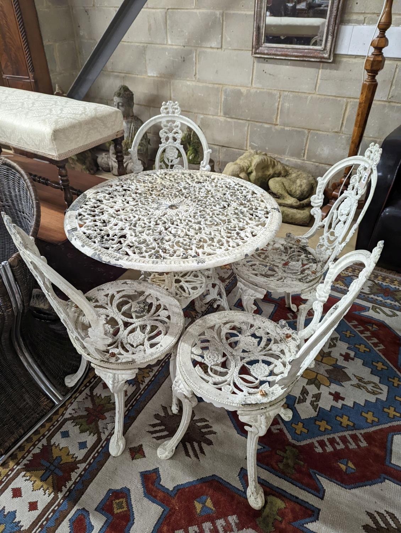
how long is the thing, the ornate pierced table top seen at (172, 221) -> 0.7 m
I'm curious how long the chair back with floral pierced design seen at (313, 329) is. -> 0.5 m
The chair back with floral pierced design seen at (313, 329) is how far from the camera? -> 1.3 m
